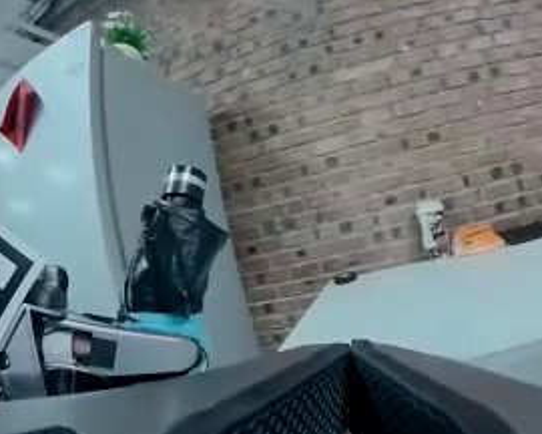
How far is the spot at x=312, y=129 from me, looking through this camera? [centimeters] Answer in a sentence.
The spot at x=312, y=129 has a depth from the camera of 103.5 centimeters.

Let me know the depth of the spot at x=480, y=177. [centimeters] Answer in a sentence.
From where the picture was taken, the spot at x=480, y=177 is about 83.5 centimeters away.

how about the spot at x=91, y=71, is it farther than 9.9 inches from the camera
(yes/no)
yes

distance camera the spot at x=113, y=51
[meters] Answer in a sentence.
The spot at x=113, y=51 sits 0.679 meters from the camera.

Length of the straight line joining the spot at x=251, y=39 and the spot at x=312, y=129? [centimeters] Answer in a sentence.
The spot at x=251, y=39 and the spot at x=312, y=129 sit about 45.2 centimeters from each other.

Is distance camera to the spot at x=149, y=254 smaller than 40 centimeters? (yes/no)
yes

